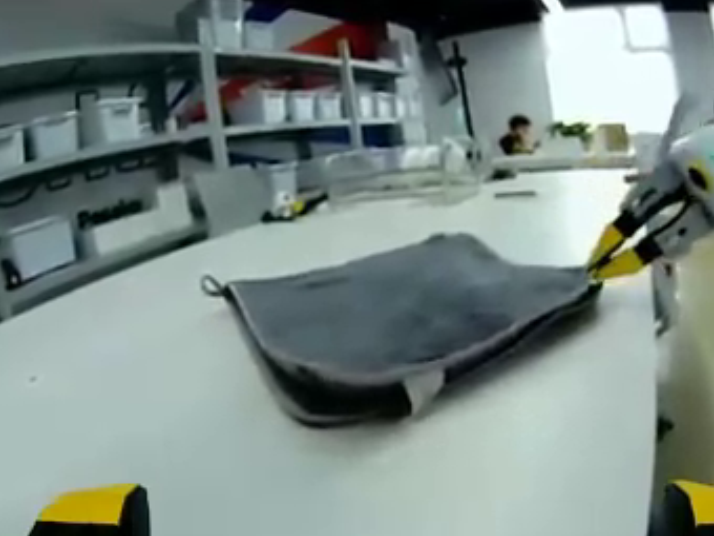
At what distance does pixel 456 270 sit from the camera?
479 mm

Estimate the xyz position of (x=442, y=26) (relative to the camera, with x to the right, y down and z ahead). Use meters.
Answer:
(1.123, -3.473, 5.626)

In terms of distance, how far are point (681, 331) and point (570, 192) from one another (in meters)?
1.405

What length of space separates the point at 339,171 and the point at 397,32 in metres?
4.632

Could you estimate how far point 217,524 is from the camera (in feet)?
0.641

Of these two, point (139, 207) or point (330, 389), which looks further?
point (139, 207)

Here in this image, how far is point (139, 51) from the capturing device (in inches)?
82.65

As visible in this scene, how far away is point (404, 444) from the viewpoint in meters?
0.240

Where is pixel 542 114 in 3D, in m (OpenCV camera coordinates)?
(2.414, -2.082, 5.316)

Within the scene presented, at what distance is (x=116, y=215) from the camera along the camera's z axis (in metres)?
2.629

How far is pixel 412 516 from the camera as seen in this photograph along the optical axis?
184mm

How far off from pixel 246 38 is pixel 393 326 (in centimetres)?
304.4

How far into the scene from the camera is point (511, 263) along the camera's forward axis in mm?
520

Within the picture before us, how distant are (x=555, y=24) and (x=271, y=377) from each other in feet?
20.306

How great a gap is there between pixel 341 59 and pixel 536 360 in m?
3.713

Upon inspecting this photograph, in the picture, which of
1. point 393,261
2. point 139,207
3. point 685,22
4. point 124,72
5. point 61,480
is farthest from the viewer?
point 685,22

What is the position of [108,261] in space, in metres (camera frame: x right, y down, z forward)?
(-1.321, -0.052, 2.097)

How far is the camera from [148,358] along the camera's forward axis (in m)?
0.443

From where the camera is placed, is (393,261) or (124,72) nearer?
(393,261)

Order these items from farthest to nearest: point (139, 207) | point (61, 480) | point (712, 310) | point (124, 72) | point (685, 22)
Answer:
point (685, 22) → point (139, 207) → point (124, 72) → point (712, 310) → point (61, 480)

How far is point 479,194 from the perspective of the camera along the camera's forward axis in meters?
1.267

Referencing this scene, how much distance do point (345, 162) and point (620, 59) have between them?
517.4cm

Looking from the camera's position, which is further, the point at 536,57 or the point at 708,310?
the point at 536,57
